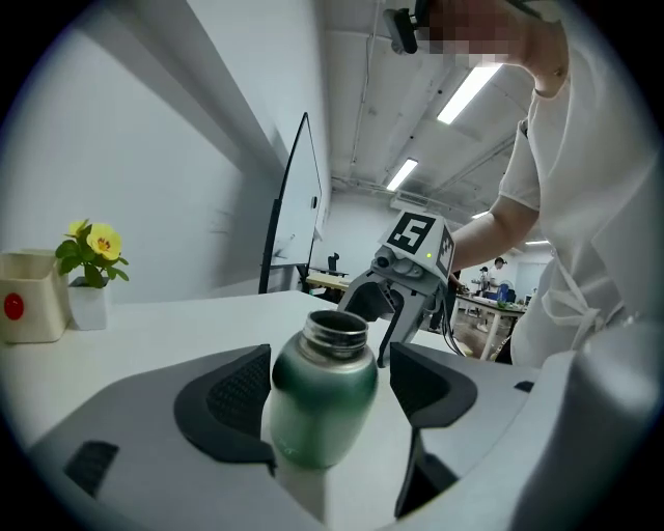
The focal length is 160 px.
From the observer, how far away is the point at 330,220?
4.804 meters

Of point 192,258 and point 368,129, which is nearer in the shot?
point 192,258

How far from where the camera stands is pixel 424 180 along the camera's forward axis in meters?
3.562

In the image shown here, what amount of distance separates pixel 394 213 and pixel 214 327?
5.453 meters

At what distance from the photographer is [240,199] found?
81.3 centimetres

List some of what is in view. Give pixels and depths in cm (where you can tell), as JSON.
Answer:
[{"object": "green metal bottle", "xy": [323, 399], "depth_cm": 6.5}, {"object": "cream box", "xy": [29, 301]}]

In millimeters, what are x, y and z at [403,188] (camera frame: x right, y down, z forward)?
(2097, -2307, 4123)

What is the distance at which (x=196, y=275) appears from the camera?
594 mm

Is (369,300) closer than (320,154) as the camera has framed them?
Yes

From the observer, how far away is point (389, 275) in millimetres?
209

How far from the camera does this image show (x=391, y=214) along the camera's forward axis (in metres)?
4.826

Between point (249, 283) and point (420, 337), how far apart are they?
113.4 centimetres

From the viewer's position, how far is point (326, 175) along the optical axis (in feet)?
10.350

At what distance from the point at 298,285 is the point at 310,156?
2.287m

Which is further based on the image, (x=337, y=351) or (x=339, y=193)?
(x=339, y=193)

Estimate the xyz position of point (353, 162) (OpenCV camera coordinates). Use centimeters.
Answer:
(43.9, -217.6, 291.0)

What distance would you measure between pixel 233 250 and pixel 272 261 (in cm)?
33.6

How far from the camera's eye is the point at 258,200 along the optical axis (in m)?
1.006
